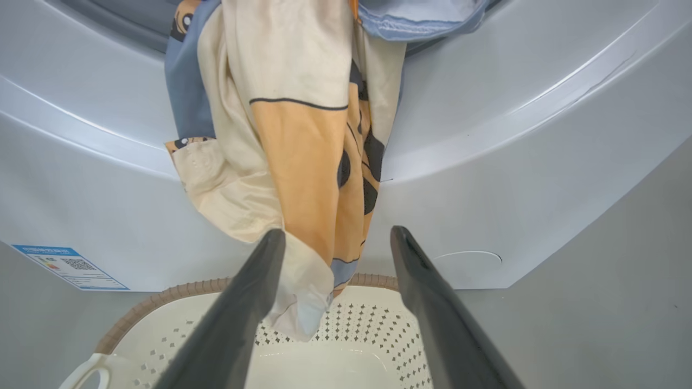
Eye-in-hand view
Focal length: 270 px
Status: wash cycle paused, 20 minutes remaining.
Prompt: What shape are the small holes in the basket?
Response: Small and round

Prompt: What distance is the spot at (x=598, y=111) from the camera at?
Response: 0.159 m.

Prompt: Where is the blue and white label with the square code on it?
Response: It is on the lower left of the machine's pale front.

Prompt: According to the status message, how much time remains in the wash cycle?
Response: The wash cycle has 20 minutes remaining.

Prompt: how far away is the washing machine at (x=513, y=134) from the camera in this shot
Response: 0.171 m.

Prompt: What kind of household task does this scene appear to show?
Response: It appears to be a laundry scene, with fabric being moved out of or into a washing machine.

